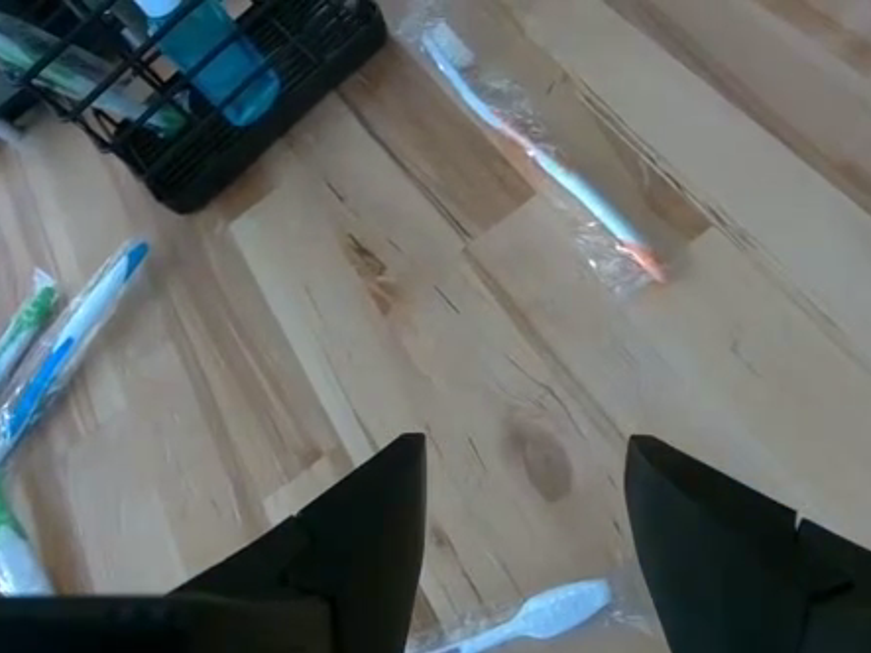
If the gripper's fingertips can travel only 410 millimeters, is the small teal bottle near 234,56 within reach? -> yes
To get to the plastic-wrapped toothbrush near 16,573 in this view, which way must the small teal bottle near 234,56 slide, left or right? -> left
Advancing 70 millimeters: do the gripper fingertips pass the plastic-wrapped toothbrush near 16,573? -> no
The plastic-wrapped toothbrush near 16,573 stays where it is. Does the small teal bottle near 234,56 need to move up or down in the image to get there? -> down
